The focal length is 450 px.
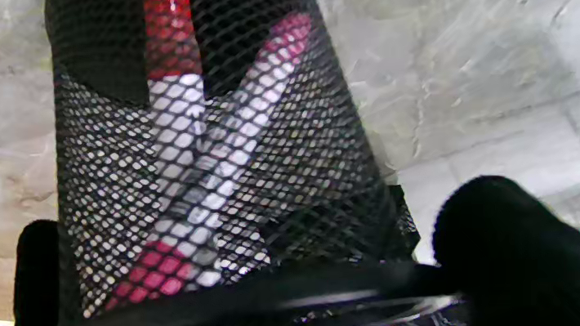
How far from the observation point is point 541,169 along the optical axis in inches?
15.68

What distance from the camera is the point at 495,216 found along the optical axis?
75mm

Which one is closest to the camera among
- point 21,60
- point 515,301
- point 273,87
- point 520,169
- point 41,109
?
point 515,301

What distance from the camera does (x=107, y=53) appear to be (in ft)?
0.274

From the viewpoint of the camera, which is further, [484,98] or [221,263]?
[484,98]

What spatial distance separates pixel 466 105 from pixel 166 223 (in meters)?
0.218

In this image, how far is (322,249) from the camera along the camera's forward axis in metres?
0.083

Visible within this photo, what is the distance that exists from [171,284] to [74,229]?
0.065ft

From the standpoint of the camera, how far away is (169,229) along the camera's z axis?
0.071 meters

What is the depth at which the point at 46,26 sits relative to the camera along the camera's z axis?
0.125 m

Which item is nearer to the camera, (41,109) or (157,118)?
(157,118)

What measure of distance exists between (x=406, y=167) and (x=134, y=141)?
26.4 cm

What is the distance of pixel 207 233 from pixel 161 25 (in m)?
0.041

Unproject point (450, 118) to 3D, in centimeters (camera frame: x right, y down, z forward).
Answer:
(8.3, -2.3, 26.6)

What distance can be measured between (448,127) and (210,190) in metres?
0.224

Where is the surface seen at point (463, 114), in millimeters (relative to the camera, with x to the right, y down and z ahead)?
(89, -25, 266)

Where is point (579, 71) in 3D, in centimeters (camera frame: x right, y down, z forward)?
(13.6, -4.4, 25.5)

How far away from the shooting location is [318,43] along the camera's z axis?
97 mm

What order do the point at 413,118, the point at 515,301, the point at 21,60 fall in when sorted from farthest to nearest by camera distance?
the point at 413,118, the point at 21,60, the point at 515,301

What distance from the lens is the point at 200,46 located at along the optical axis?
8.4 cm

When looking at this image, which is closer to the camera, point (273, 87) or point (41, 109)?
point (273, 87)

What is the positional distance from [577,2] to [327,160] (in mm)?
160

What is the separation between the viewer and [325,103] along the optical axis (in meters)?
0.093
